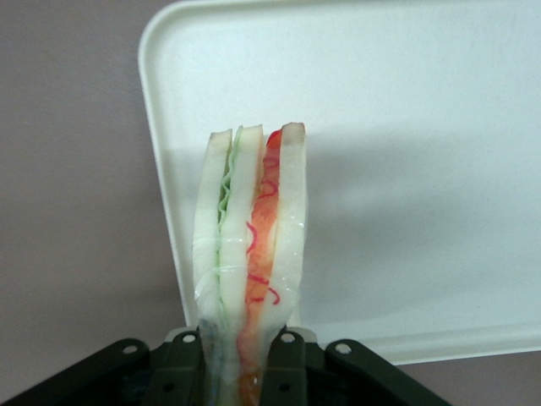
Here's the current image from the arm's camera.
- the spot at pixel (106, 64) depth estimate: 8.1 in
- which farther the sandwich at (249, 271) or the spot at pixel (242, 107): the spot at pixel (242, 107)
- camera range to the spot at pixel (371, 84): 8.4 in
- depth reading for the spot at pixel (66, 325): 10.1 in
- point-to-point distance the spot at pixel (106, 64)–the sandwich at (249, 271): 6.7 in
- the spot at pixel (174, 74) distance to camera: 8.1 in
